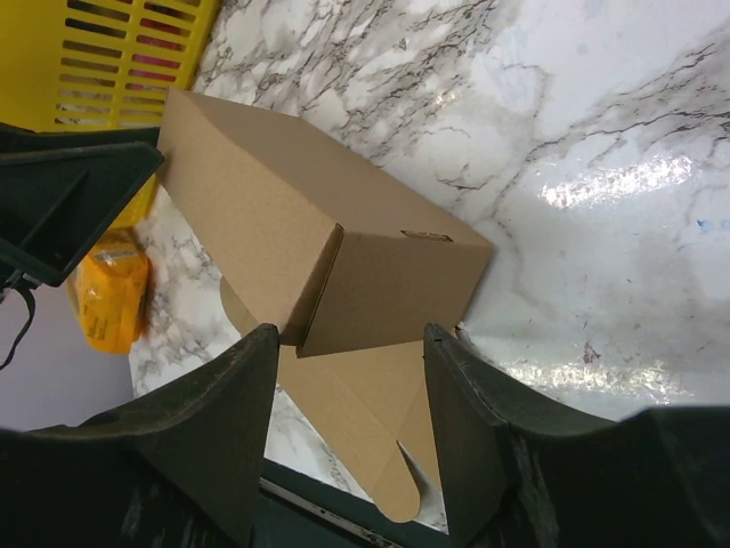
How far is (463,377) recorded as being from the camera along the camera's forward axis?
9.7 cm

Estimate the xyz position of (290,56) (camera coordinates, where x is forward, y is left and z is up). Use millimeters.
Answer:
(315, 55, 155)

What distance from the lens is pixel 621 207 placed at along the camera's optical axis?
172 mm

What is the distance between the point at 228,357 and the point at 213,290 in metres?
0.351

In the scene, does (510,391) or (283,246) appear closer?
(510,391)

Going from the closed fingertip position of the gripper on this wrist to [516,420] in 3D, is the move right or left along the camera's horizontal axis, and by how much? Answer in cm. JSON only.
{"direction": "right", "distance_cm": 3.0}

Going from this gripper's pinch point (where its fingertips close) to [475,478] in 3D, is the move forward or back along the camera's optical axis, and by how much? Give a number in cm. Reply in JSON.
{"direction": "back", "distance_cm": 6.8}

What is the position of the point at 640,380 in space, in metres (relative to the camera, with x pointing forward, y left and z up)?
(0.173, -0.107, -0.041)

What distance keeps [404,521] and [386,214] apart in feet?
0.648

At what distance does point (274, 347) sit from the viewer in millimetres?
141

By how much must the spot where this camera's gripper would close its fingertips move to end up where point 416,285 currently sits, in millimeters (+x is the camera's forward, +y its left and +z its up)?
(33, -26, 16)

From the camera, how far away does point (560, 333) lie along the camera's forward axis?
195 millimetres

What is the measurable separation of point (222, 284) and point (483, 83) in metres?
0.305

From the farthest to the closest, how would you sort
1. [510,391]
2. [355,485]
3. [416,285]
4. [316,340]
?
[355,485] → [416,285] → [316,340] → [510,391]

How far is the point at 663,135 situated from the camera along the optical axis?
16.0 centimetres

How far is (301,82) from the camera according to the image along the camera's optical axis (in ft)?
1.014

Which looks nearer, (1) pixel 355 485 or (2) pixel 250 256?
(2) pixel 250 256

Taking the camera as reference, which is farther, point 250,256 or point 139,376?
point 139,376

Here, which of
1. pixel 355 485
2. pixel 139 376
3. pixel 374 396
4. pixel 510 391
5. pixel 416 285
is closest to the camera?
pixel 510 391

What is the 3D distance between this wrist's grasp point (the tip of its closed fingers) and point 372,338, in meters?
0.031

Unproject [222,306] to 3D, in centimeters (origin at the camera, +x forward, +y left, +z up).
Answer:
(43.1, 14.0, -2.9)

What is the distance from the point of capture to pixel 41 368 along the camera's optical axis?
64.2cm

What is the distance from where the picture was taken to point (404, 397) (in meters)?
0.261

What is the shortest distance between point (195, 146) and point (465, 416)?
0.621 feet

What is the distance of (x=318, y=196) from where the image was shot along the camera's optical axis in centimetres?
16.1

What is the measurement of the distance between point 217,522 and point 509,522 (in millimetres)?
57

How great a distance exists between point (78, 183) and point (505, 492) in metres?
0.244
